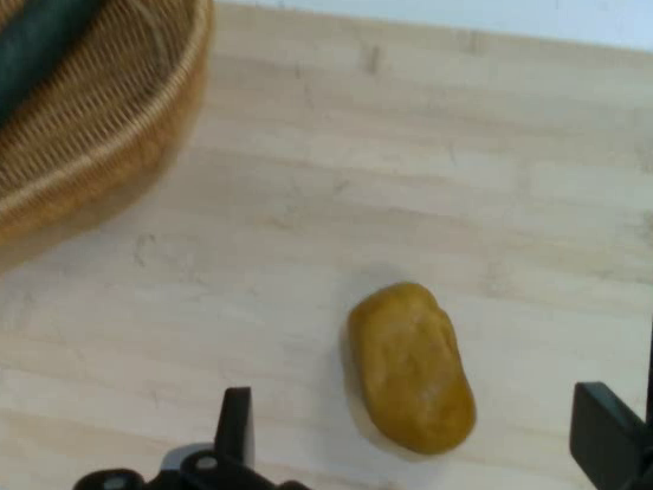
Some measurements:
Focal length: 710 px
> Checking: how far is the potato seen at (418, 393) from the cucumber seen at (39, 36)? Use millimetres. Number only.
323
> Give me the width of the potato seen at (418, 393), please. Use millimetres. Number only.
53
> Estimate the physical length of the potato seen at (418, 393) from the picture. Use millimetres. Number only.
90
